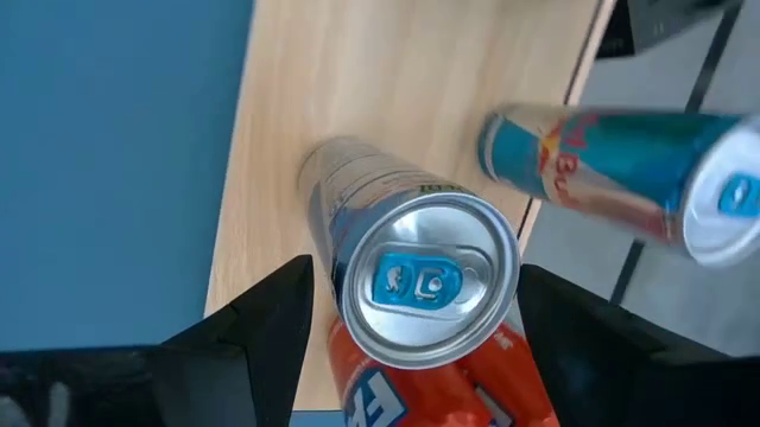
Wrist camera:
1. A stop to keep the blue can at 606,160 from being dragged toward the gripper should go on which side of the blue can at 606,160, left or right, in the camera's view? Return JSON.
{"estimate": "left"}
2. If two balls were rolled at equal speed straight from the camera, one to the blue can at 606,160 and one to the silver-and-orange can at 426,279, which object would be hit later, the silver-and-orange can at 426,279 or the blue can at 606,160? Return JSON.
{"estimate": "the blue can"}
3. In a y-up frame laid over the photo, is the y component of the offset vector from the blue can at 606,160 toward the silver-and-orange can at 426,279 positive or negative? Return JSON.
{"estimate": "negative"}
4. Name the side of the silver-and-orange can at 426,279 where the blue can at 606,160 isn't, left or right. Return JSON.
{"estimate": "left"}
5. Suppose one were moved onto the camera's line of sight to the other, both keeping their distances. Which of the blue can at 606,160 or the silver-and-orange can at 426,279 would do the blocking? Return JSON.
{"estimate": "the silver-and-orange can"}
